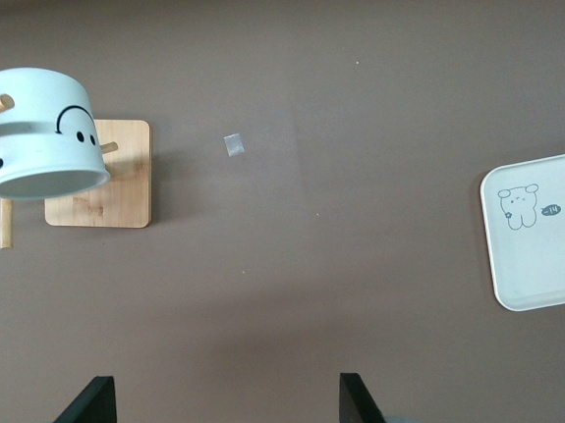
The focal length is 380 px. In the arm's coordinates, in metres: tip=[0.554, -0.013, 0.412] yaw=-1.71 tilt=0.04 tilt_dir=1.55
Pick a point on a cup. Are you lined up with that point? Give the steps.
Cup: at (39, 132)
Going straight down, the gripper lands at: (259, 254)
Gap right in the image ≈ -0.158 m
Gap up in the image ≈ 0.136 m
Image right, in the arm's axes = (cos(yaw), sin(yaw)) = (cos(-1.71), sin(-1.71)) = (-0.139, -0.990)
Image up, in the arm's axes = (-sin(yaw), cos(yaw)) = (0.990, -0.139)
Move = gap right × image right + gap up × image up = -0.158 × (-0.139, -0.990) + 0.136 × (0.990, -0.139) = (0.157, 0.138) m
Target = tip + move = (0.554, -0.013) + (0.157, 0.138) = (0.711, 0.125) m
Length of the move = √(0.157² + 0.138²) = 0.209 m
Lined up (within 0.02 m)? 0.209 ≥ 0.02, so no
